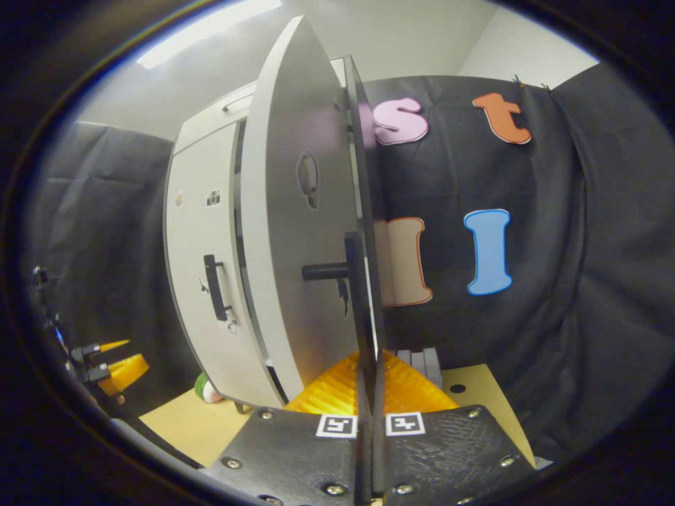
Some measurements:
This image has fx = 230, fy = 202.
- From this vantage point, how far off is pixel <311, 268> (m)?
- 0.134 m
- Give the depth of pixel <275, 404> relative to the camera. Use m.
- 0.419 m
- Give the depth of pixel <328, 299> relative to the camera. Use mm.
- 174 mm
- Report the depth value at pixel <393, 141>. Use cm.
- 66.5 cm
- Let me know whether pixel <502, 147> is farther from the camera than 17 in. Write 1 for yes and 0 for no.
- 1
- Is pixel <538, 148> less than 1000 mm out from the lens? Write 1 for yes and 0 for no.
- 1
